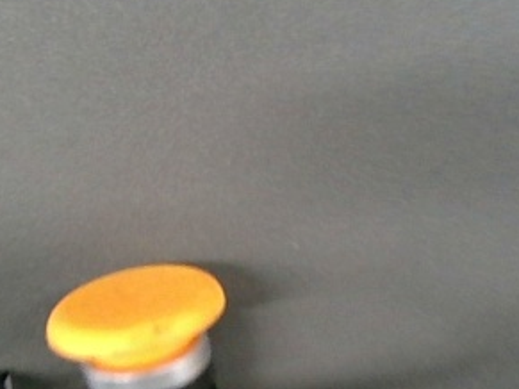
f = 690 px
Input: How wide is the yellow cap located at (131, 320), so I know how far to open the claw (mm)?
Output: 39 mm
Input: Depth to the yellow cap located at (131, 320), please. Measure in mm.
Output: 144 mm
